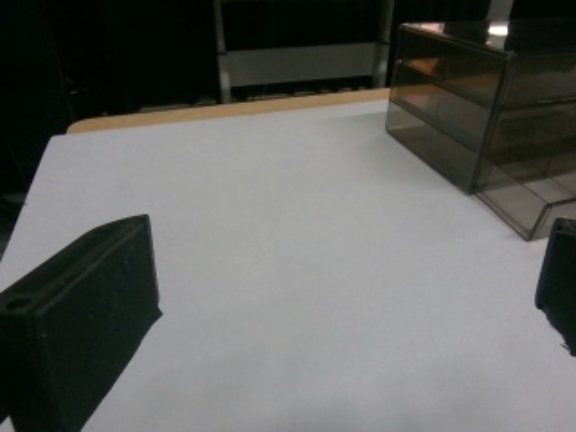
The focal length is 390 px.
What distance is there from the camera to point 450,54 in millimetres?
295

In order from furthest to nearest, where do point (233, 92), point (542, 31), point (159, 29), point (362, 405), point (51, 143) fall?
point (233, 92), point (159, 29), point (51, 143), point (542, 31), point (362, 405)

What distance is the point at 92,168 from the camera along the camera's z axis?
0.349m

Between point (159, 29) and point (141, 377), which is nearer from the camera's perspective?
point (141, 377)

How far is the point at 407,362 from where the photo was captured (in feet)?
0.600

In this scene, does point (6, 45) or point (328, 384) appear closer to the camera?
point (328, 384)

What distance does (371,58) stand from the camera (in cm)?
185.5

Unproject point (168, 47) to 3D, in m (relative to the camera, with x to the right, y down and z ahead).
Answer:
(-0.505, -0.714, 1.681)

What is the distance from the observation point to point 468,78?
0.926 feet

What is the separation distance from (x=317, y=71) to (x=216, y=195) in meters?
1.686

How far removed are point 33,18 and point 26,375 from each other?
150.1cm

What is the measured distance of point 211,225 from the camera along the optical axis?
277 millimetres

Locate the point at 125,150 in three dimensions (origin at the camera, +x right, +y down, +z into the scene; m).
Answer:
(-0.153, -0.062, 0.376)

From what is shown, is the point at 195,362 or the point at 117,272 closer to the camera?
the point at 117,272

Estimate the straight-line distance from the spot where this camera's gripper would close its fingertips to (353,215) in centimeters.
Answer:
17.3

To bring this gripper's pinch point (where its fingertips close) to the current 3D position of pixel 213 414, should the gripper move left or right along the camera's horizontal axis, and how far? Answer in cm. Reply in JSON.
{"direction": "left", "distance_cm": 4.7}

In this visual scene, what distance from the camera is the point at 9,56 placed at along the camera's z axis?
4.113ft

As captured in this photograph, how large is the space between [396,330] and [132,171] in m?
0.256

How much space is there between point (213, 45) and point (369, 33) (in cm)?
73.7

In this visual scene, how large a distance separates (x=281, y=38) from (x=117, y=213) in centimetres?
168.4

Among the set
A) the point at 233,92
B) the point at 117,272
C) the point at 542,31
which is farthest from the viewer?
the point at 233,92

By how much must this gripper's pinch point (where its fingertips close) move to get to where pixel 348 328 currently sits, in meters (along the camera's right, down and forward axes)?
(0.015, 0.051, 0.088)

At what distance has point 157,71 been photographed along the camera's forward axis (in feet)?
5.645

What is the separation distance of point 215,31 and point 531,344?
176.3 cm

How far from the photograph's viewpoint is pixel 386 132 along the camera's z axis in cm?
40.5

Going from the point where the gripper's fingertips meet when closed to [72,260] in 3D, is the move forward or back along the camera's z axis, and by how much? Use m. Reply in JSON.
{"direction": "back", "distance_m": 0.042}

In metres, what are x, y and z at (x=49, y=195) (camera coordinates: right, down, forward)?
(-0.185, -0.016, 0.314)
